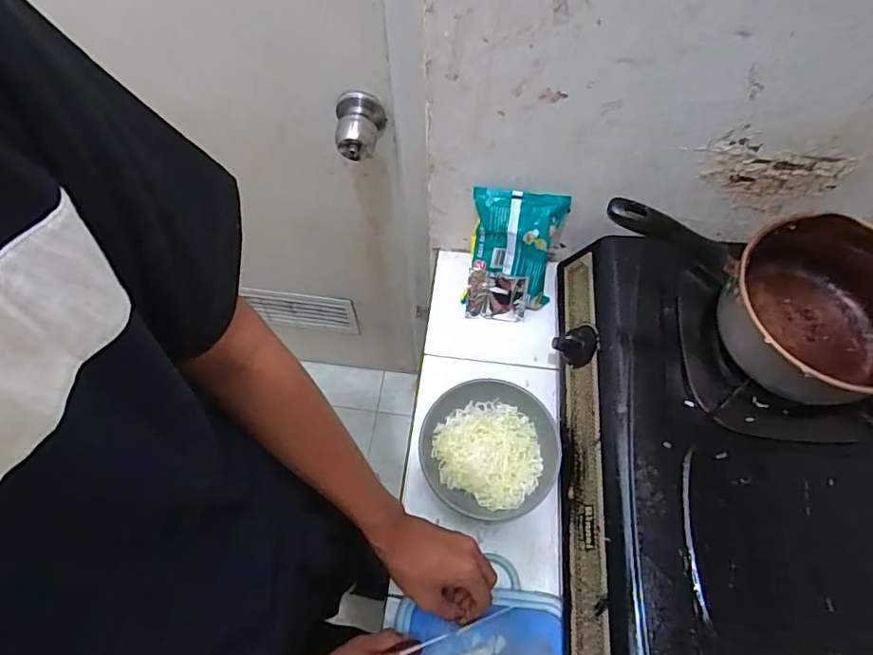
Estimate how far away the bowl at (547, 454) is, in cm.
63.7
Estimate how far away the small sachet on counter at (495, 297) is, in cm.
72.2
